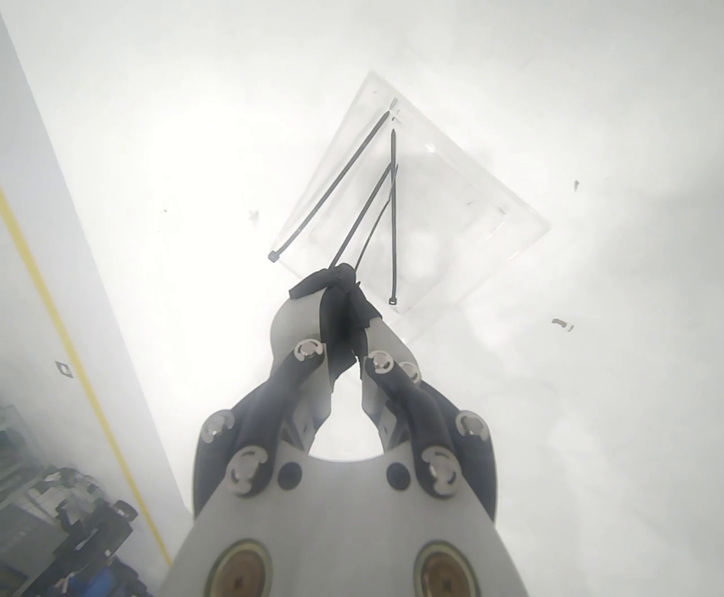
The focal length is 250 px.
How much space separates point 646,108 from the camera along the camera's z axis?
4.31 inches

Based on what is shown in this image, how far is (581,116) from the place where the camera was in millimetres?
116

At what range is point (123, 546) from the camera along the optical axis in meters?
3.03

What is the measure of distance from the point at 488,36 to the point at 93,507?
4.38m

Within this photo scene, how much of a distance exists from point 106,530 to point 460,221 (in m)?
4.10

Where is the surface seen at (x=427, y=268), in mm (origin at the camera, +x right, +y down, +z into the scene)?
(51, -18, 162)

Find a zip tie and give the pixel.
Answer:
[362,215]

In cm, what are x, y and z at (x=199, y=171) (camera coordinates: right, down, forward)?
(-10.7, -9.0, 18.1)

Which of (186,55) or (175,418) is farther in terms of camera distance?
(175,418)

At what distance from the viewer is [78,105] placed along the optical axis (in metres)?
0.19

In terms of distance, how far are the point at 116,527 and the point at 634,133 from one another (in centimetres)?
418.6

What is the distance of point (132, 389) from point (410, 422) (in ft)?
7.26

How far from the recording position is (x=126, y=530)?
103.15 inches

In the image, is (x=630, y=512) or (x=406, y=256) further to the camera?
(x=630, y=512)

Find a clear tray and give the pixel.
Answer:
[480, 191]

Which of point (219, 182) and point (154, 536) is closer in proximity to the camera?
point (219, 182)

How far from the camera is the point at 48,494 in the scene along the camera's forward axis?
2703mm

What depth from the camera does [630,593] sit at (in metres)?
0.22

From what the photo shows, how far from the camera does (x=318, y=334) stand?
0.10 meters
